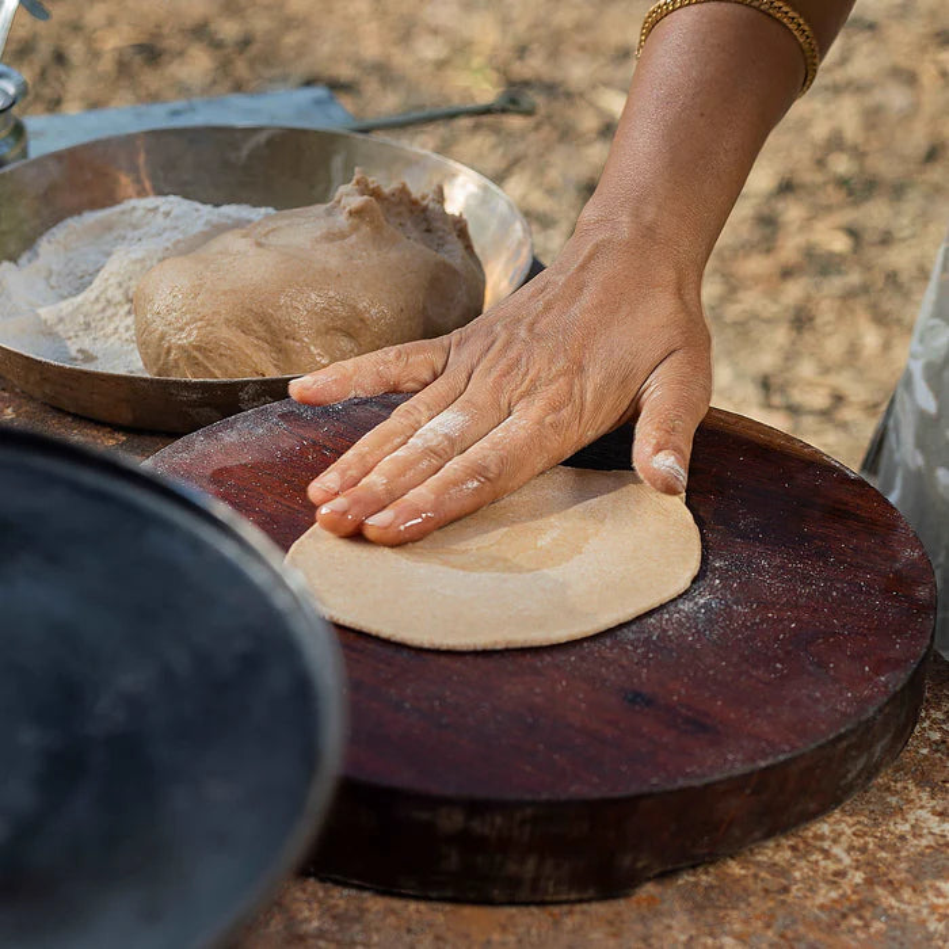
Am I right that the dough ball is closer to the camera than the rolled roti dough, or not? no
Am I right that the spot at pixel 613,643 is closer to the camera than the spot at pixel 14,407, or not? yes
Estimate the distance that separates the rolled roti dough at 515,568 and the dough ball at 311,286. roughly 20 centimetres
